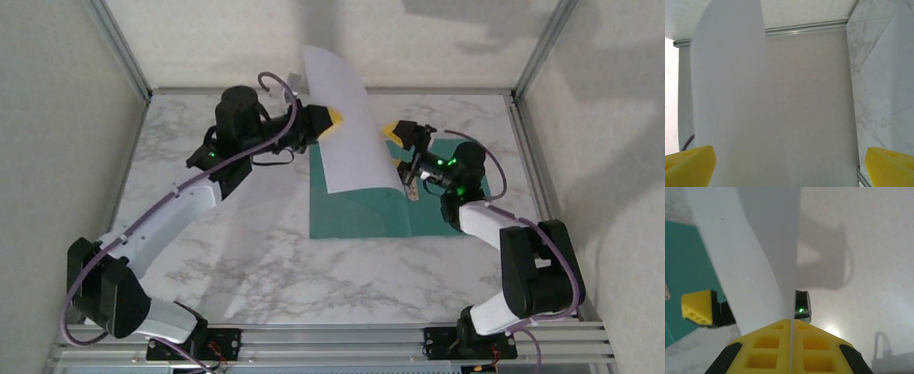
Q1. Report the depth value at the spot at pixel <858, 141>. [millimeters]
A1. Its depth is about 702 mm.

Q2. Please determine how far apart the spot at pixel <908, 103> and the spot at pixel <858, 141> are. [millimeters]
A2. My estimate is 413 mm.

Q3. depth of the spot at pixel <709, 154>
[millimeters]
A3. That's 89 mm.

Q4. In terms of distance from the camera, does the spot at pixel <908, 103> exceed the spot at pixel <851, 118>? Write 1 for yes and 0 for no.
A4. 0

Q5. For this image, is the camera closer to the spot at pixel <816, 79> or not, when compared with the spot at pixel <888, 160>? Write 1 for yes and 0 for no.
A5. 0

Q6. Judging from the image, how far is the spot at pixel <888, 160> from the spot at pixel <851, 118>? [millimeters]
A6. Roughly 750 mm in a straight line.

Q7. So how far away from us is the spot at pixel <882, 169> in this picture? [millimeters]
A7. Roughly 78 mm.

